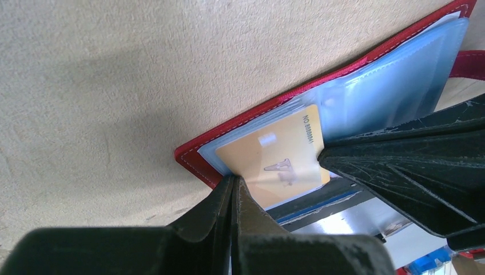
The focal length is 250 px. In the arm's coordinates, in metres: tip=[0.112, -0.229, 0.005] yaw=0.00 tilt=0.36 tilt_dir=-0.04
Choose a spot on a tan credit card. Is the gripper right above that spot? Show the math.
Tan credit card: pixel (271, 156)
Going straight down, the gripper lands at: (229, 171)
Offset right in the image ≈ 0.023 m
Offset up in the image ≈ 0.016 m
Image right, in the arm's axes = (cos(yaw), sin(yaw)) = (cos(0.00), sin(0.00)) = (1.000, 0.000)
Image up, in the arm's axes = (-sin(yaw), cos(yaw)) = (0.000, 1.000)
Move = offset right × image right + offset up × image up = 0.023 × (1.000, 0.000) + 0.016 × (0.000, 1.000) = (0.023, 0.016) m
New position = tip + move = (0.112, -0.229) + (0.023, 0.016) = (0.135, -0.213) m
Distance to move = √(0.023² + 0.016²) = 0.028 m
Lined up (within 0.02 m)? 0.028 ≥ 0.02, so no
